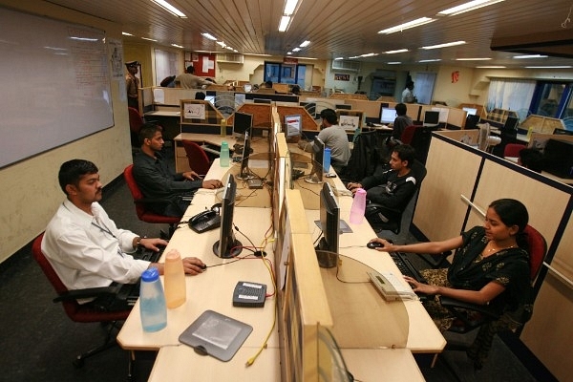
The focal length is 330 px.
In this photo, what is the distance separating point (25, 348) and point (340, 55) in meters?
10.2

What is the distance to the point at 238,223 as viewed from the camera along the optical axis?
221cm

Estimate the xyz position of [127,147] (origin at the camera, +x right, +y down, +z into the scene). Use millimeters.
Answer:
(-2454, -671, 5066)

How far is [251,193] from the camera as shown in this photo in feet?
8.79

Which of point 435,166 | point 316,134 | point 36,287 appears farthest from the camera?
point 316,134

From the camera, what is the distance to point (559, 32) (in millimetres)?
3213

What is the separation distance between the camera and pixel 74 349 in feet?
6.56

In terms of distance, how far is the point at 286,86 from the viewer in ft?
31.6

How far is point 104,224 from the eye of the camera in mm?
1934

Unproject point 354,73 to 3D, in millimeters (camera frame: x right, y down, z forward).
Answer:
(2823, -4876, 13570)

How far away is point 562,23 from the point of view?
2973mm

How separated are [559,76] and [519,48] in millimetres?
5604

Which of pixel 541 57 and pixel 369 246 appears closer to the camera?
pixel 369 246

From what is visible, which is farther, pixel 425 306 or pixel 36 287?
pixel 36 287

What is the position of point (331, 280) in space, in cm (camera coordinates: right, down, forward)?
(22, 42, 156)

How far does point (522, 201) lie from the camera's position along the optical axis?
7.19ft

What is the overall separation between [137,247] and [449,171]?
9.08 ft

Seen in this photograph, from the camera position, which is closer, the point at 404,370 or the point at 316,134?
the point at 404,370

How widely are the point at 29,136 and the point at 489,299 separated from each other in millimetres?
3650

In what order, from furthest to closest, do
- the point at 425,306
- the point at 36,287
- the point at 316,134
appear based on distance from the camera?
the point at 316,134, the point at 36,287, the point at 425,306

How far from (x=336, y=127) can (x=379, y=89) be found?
434 inches

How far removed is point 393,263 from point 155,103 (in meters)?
6.39

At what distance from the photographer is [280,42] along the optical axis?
291 inches
